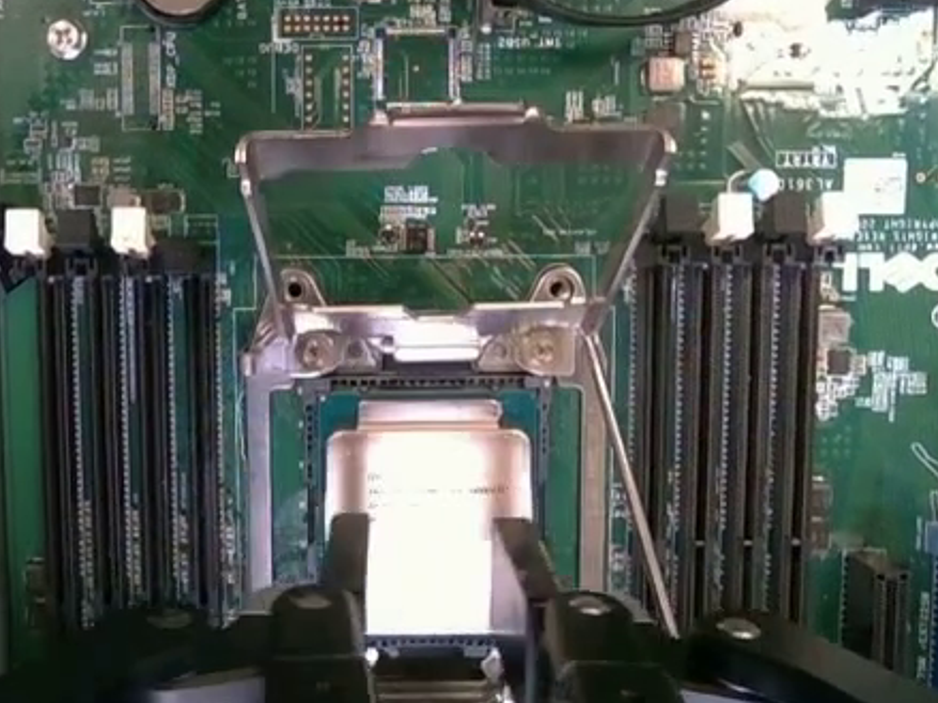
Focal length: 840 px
Query: Is the small white sticker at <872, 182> less broad than 3cm?
(A) No
(B) Yes
Result: B
Query: Which way does the green motherboard at <840, 82> need to move, left or right, to be horizontally centred in the photo?
(A) right
(B) left
Result: B
